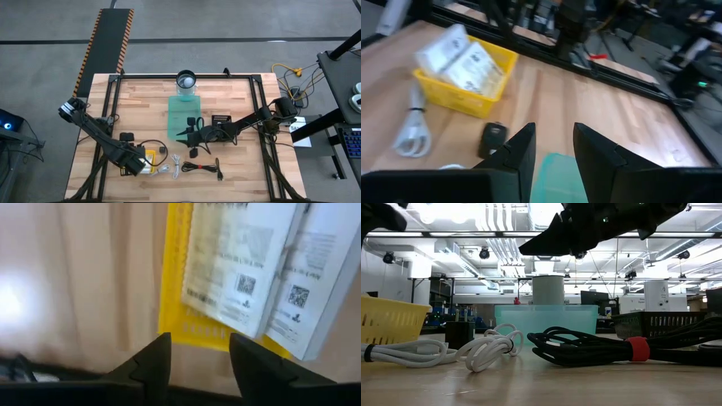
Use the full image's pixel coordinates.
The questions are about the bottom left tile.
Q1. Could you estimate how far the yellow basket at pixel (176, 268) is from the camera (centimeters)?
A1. 16.9

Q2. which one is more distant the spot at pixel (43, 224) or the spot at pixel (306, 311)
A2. spot at pixel (43, 224)

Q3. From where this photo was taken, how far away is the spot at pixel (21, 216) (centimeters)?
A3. 21.0

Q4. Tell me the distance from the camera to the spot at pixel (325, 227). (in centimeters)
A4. 11.2

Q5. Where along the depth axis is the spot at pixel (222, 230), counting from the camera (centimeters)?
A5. 15.1

